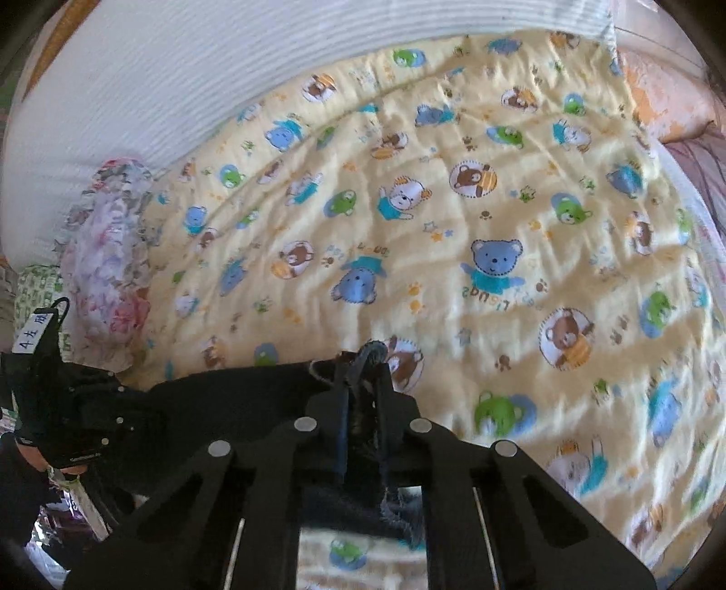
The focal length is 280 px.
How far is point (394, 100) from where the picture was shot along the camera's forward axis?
0.194 metres

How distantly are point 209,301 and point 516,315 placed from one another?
0.721 ft

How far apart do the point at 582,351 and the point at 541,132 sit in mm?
154

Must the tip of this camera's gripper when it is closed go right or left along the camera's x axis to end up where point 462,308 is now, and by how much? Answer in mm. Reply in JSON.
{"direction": "right", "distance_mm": 49}

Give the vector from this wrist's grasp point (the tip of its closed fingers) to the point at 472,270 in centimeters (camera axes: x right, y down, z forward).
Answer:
(5.7, -5.1, 0.8)

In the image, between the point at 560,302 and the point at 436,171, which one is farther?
the point at 436,171

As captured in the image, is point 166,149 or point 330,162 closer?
point 330,162

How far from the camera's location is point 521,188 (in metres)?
0.141

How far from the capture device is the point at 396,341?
140mm

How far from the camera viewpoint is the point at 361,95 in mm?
206

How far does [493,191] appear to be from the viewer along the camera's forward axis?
14.7cm

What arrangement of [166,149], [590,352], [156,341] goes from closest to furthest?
1. [590,352]
2. [156,341]
3. [166,149]

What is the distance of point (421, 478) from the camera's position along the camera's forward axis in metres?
0.065

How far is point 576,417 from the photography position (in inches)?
3.46

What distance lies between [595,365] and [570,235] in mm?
72

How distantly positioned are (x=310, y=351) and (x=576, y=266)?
156 millimetres

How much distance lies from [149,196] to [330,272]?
312mm

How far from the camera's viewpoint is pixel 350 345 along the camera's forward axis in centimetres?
15.0

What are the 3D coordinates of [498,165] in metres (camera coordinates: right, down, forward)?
(0.090, -0.087, 0.150)

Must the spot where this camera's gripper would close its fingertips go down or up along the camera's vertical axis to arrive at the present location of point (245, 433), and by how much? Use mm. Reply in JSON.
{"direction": "down", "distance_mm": 37}

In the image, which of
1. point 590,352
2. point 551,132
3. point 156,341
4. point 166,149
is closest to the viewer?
point 590,352

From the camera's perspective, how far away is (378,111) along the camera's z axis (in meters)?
0.198

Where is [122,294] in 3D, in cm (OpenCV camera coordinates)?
(-31.9, -0.5, 27.1)

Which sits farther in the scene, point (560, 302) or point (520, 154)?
point (520, 154)

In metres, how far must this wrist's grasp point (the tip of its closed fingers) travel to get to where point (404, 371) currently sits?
0.021

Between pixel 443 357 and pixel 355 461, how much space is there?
0.063 m

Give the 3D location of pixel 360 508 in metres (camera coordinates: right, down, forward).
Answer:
(0.000, 0.091, 0.096)
